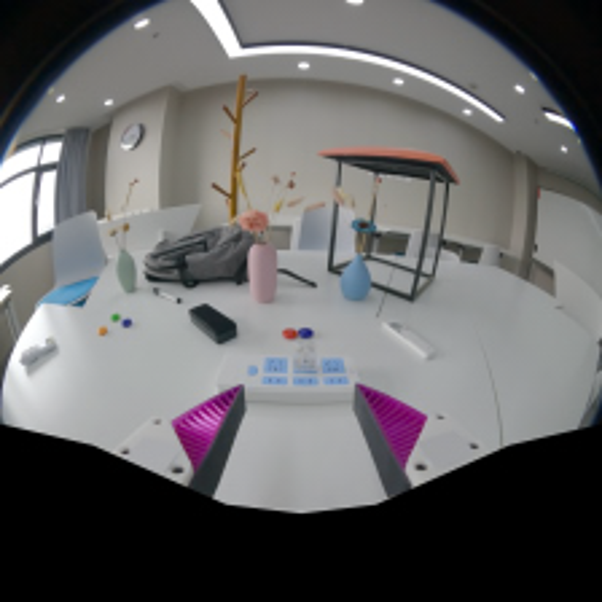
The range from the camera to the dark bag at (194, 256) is 68.5 centimetres.
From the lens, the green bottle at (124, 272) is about 60.6 centimetres away.
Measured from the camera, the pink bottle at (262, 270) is 58.8 centimetres away.
